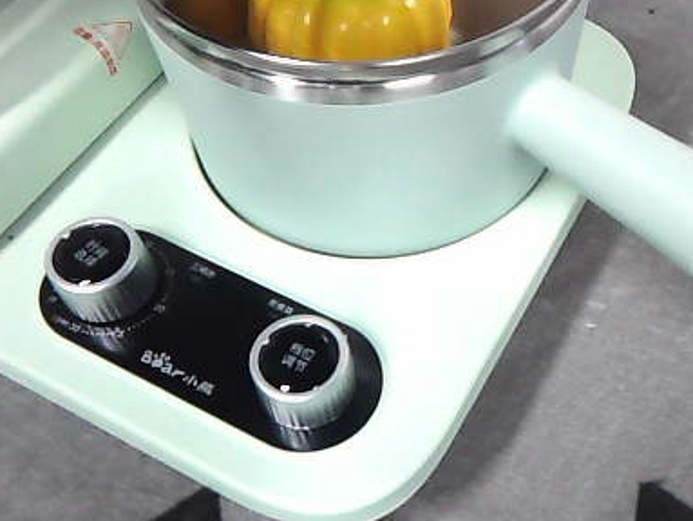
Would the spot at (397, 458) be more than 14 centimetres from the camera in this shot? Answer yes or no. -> Yes.
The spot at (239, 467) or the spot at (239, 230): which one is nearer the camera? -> The spot at (239, 467).
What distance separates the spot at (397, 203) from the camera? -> 28 centimetres.
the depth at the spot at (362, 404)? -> 27 centimetres.
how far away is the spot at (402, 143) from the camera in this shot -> 26 centimetres.
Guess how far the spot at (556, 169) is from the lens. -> 26 centimetres.
